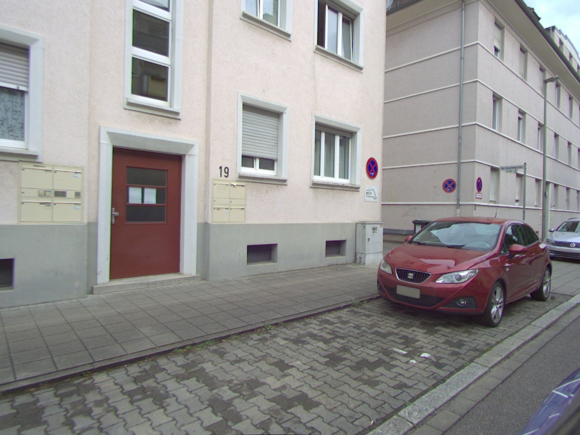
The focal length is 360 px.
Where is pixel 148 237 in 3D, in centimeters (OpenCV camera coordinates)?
(-249, 34, 625)

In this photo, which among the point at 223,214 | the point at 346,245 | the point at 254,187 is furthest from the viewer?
the point at 346,245

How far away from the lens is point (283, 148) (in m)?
7.92

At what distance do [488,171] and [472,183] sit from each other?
1269 mm

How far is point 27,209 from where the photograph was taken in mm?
4746

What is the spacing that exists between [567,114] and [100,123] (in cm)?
2831

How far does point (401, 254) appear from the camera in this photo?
5420 millimetres

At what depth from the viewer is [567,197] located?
2448 centimetres

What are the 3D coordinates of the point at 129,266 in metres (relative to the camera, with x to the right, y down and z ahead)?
(-2.72, 0.81, 6.02)

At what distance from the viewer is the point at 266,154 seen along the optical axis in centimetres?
781

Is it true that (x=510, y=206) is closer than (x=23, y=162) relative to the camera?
No

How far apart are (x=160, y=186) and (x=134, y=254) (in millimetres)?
1238

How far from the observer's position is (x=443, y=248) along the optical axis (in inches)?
209

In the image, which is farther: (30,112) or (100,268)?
(100,268)

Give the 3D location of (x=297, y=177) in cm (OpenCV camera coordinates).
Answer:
(17, -88, 822)

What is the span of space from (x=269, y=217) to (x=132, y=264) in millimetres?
2876

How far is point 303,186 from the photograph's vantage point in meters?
8.32

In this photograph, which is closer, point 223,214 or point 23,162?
point 23,162

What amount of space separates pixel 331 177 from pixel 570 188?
24319 mm

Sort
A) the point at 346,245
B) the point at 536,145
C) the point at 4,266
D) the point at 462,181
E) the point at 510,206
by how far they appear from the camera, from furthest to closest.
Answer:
the point at 536,145, the point at 510,206, the point at 462,181, the point at 346,245, the point at 4,266

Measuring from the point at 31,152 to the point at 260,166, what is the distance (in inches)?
177

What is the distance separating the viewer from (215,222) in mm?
6721

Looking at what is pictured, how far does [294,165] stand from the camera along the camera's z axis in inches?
320
